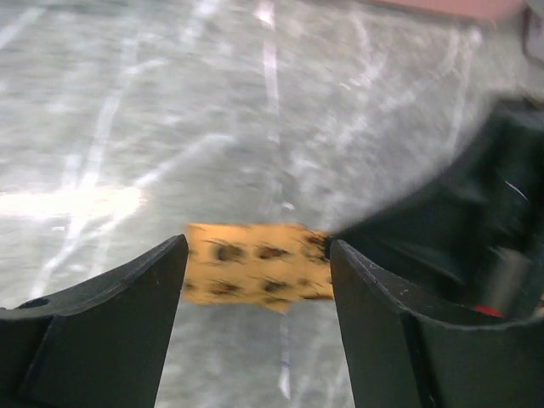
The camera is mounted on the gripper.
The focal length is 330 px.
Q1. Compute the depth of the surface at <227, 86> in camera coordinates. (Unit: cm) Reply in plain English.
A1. The surface at <227, 86> appears at a camera distance of 26.4 centimeters.

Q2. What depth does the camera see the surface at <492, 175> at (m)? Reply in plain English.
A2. In camera coordinates, the surface at <492, 175> has a depth of 0.129 meters.

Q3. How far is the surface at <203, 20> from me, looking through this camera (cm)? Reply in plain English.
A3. The camera sees the surface at <203, 20> at a depth of 26.2 centimeters.

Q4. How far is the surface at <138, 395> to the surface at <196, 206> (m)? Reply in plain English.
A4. The distance from the surface at <138, 395> to the surface at <196, 206> is 0.162 meters.

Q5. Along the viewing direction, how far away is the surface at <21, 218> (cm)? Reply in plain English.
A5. In camera coordinates, the surface at <21, 218> has a depth of 21.6 centimeters.

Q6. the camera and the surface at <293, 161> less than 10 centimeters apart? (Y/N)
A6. N

